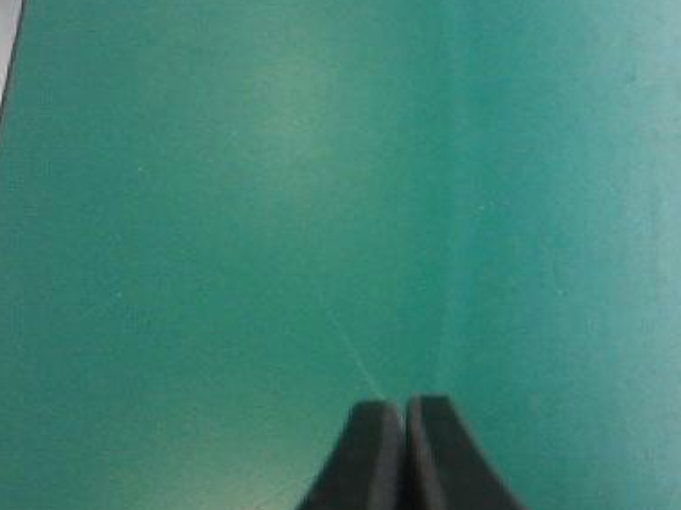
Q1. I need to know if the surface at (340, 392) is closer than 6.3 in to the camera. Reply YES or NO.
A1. NO

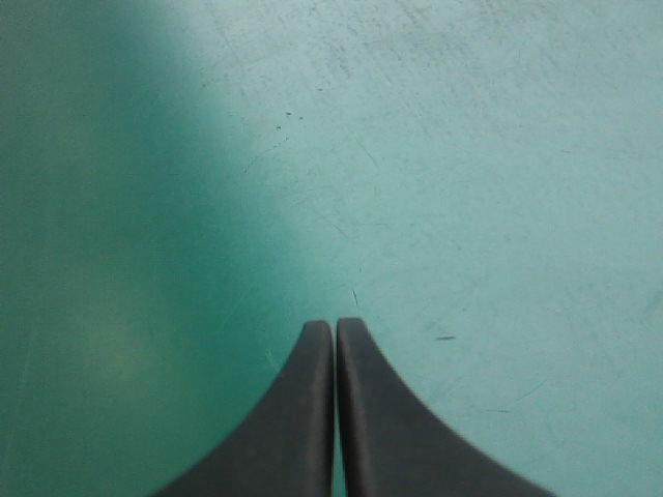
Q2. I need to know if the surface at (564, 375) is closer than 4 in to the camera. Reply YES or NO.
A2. NO

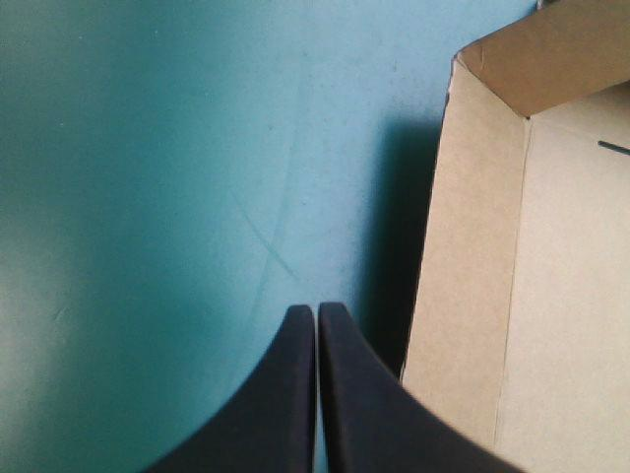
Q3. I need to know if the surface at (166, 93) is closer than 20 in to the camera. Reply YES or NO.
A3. YES

